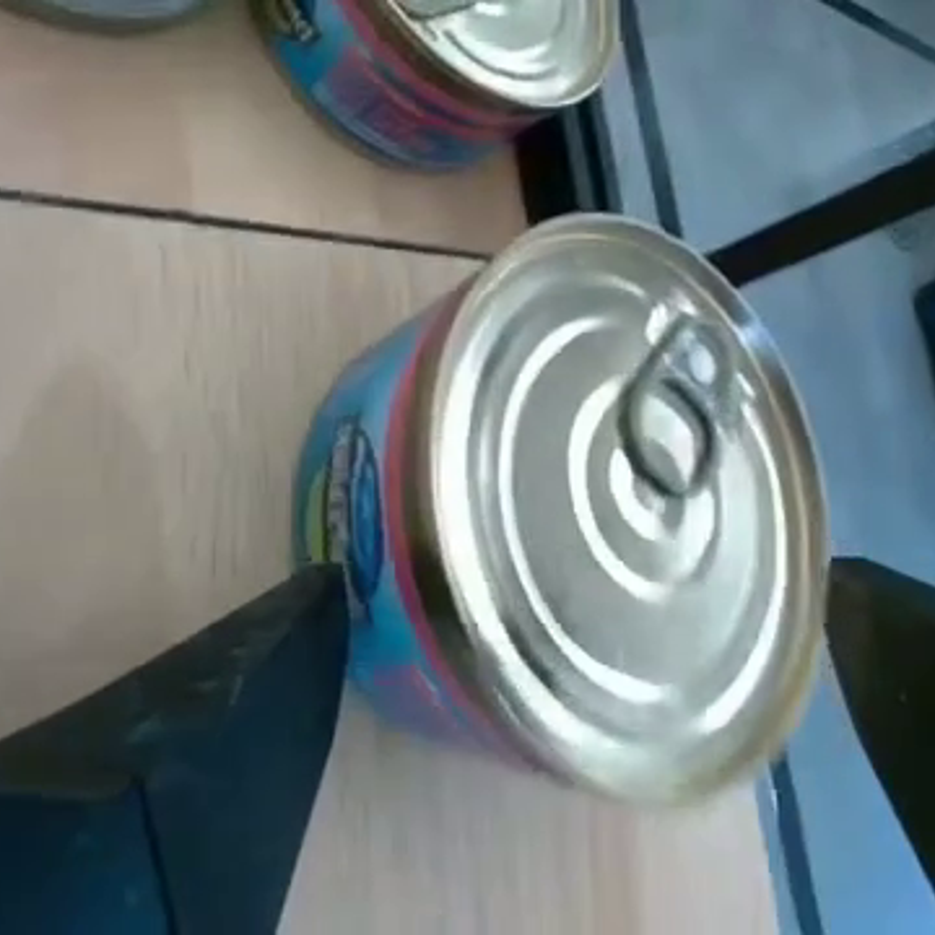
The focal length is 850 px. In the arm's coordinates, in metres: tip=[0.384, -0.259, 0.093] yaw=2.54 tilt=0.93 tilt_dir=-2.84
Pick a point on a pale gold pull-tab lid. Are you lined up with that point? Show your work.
Pale gold pull-tab lid: pixel (642, 481)
Going straight down, the gripper lands at: (579, 613)
Error right in the picture ~ 0.011 m
Error up in the picture ~ 0.019 m
Picture right, in the arm's axes = (cos(yaw), sin(yaw)) = (cos(2.54), sin(2.54)) = (-0.824, 0.566)
Picture up, in the arm's axes = (-sin(yaw), cos(yaw)) = (-0.566, -0.824)
Move = error right * picture right + error up * picture up = 0.011 * (-0.824, 0.566) + 0.019 * (-0.566, -0.824) = (-0.020, -0.009) m
Goal = tip + move = (0.384, -0.259) + (-0.020, -0.009) = (0.364, -0.268) m
Distance to move = sqrt((-0.020)**2 + (-0.009)**2) = 0.022 m
Lined up (within 0.02 m)? 0.022 >= 0.02, so no
